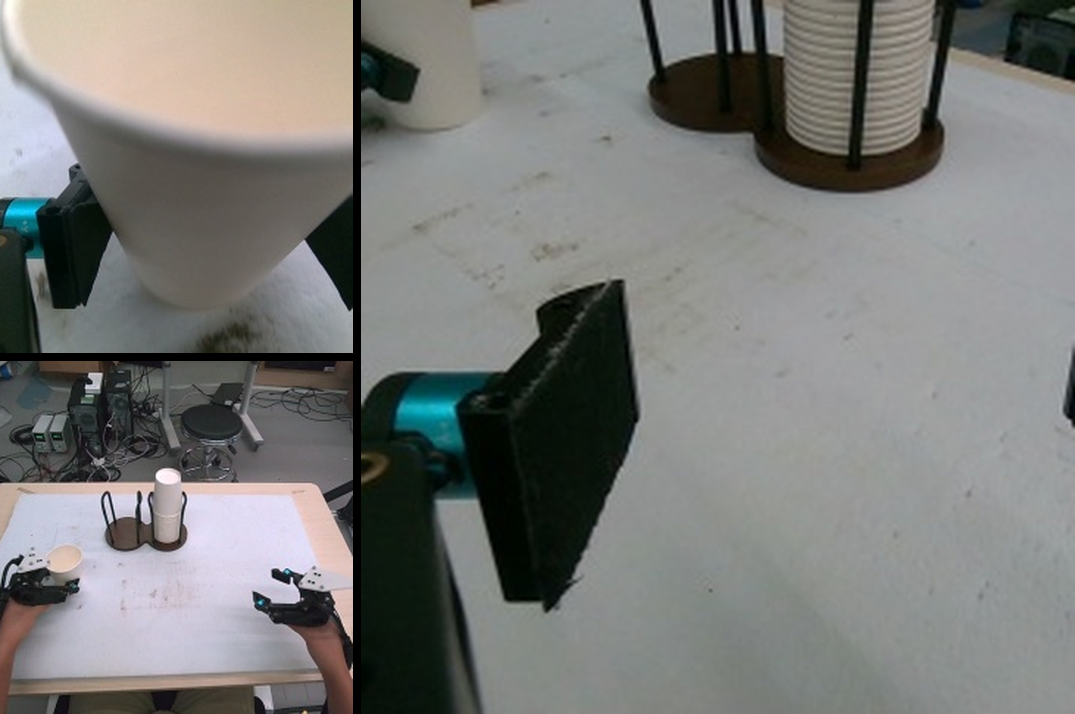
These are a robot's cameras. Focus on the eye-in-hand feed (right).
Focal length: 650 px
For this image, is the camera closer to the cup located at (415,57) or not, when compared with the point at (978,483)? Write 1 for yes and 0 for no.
0
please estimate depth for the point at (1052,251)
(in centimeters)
Approximately 27.8 centimeters
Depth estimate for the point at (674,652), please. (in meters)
Approximately 0.171 meters
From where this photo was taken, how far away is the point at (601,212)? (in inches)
Approximately 13.2 inches
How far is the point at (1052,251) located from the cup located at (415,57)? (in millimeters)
Approximately 363 millimeters
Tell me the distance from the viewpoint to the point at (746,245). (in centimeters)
Approximately 30.2 centimeters
